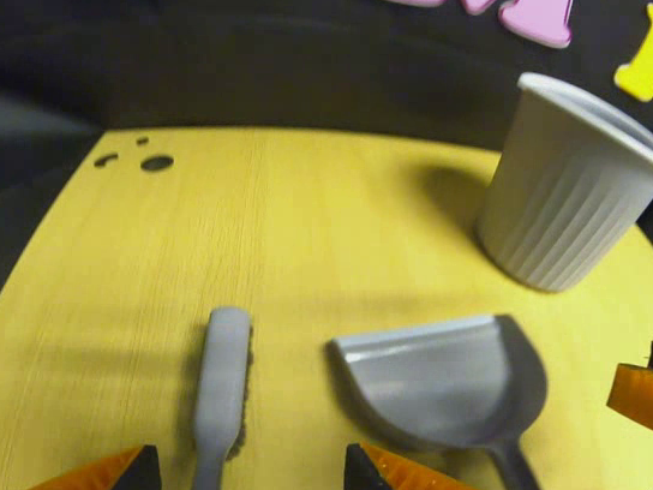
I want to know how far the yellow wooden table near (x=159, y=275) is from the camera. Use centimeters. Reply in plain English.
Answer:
Looking through the camera, the yellow wooden table near (x=159, y=275) is about 33.6 centimeters away.
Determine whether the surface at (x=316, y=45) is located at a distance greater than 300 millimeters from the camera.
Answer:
Yes
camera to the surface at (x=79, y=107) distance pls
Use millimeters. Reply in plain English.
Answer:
From where the picture was taken, the surface at (x=79, y=107) is about 471 millimeters away.
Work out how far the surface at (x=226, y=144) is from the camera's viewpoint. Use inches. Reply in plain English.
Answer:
The surface at (x=226, y=144) sits 21.0 inches from the camera.
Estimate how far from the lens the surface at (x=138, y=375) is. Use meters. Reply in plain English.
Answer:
Relative to the camera, the surface at (x=138, y=375) sits at a depth of 0.255 meters.
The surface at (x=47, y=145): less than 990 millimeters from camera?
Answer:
Yes
